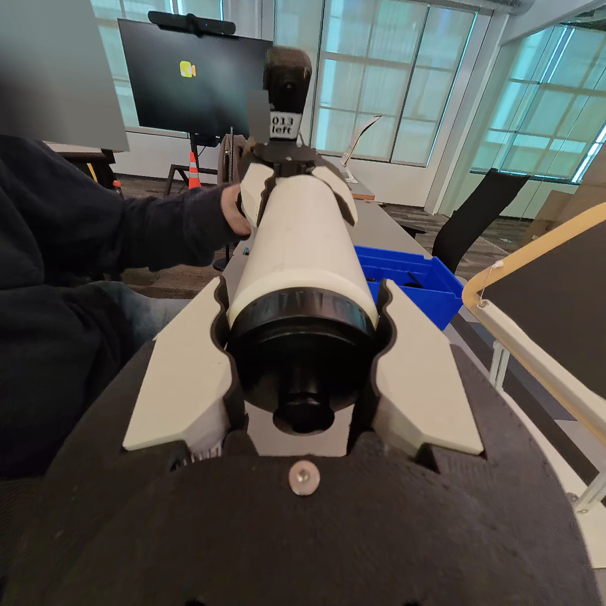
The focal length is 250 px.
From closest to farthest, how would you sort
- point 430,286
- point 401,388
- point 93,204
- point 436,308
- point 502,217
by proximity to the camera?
point 401,388
point 93,204
point 436,308
point 430,286
point 502,217

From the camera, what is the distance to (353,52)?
3.992 m

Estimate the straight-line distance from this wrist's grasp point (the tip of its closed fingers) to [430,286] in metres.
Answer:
0.621

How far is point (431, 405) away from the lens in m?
0.068

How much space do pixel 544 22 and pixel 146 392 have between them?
5.314 m

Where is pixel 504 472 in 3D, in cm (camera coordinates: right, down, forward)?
(4.3, 3.6, 5.4)

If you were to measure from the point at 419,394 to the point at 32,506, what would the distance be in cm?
31.2

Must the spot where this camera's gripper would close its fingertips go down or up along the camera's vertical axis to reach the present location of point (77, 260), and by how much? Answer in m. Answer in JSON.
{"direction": "up", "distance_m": 0.049}

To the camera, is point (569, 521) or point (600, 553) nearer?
point (569, 521)

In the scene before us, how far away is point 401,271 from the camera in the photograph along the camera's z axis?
70.3cm

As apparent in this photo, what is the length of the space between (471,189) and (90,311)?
19.876ft

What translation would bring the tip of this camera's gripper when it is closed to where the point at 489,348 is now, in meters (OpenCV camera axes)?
(0.396, 0.111, 0.388)

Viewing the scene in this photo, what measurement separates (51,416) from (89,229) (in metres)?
0.248

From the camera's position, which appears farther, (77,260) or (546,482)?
(77,260)

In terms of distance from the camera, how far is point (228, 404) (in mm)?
70

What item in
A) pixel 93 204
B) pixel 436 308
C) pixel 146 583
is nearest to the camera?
pixel 146 583

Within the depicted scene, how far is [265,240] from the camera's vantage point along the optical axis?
13.7 centimetres

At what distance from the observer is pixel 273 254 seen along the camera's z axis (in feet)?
0.384

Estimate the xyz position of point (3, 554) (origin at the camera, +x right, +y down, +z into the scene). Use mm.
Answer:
(-211, 177, 179)

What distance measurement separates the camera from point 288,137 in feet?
1.000

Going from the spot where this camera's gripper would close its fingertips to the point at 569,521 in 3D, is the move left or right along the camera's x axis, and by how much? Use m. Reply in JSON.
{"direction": "right", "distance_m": 0.049}

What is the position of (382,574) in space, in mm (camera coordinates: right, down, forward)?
(12, 41, 39)

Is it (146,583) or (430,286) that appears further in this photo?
(430,286)

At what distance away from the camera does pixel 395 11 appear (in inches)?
147.67

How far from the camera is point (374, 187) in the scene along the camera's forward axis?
4962 mm

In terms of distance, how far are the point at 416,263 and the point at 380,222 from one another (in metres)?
0.768

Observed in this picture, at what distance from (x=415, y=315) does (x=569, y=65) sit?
22.427 feet
